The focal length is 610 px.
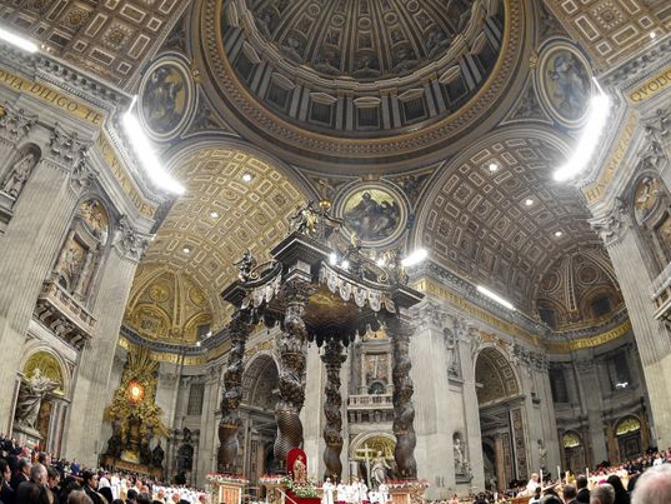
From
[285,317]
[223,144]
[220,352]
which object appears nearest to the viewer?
[285,317]

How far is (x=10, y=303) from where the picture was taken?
13097 millimetres

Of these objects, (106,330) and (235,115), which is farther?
(235,115)

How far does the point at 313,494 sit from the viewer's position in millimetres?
11703

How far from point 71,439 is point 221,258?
11.8m

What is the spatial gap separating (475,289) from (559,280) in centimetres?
562

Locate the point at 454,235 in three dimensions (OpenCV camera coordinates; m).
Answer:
(4.68, -0.64, 23.97)

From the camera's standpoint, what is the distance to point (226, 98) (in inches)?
839

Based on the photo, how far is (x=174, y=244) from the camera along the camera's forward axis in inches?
986

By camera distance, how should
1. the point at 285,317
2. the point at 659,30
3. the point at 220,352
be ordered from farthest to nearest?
the point at 220,352, the point at 659,30, the point at 285,317

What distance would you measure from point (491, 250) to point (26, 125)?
17388mm

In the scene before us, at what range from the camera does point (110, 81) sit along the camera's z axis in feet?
53.4

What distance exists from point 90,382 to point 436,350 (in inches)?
430

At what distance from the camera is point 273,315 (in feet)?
45.1

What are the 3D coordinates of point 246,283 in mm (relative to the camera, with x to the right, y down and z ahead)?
(-1954, 695, 13729)

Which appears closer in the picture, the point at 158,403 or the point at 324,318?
the point at 324,318

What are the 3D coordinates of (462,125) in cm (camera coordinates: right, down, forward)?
(466, -461, 2231)

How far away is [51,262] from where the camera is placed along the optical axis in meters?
14.7

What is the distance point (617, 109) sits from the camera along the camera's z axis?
15642mm

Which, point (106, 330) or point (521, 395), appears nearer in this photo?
point (106, 330)

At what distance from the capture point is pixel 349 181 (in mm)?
23830

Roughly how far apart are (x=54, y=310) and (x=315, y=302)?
6218 millimetres

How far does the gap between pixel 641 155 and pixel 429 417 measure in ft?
33.5
